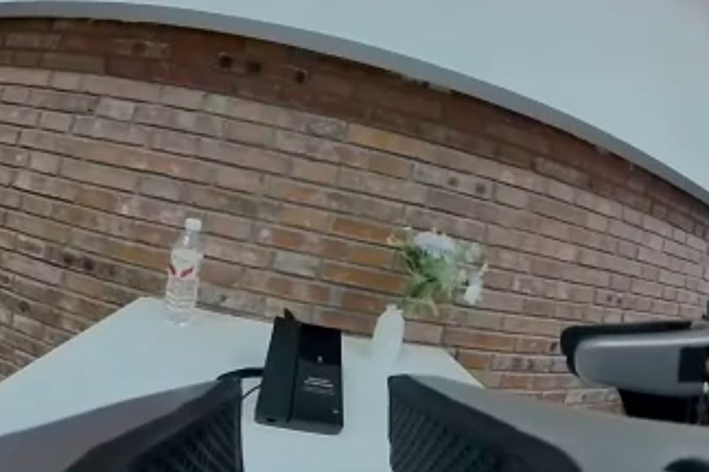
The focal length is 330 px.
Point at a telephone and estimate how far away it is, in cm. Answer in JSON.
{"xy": [307, 374], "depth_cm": 46.7}
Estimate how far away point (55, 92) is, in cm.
75.1
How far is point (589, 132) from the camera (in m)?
0.764
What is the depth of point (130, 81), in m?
0.769
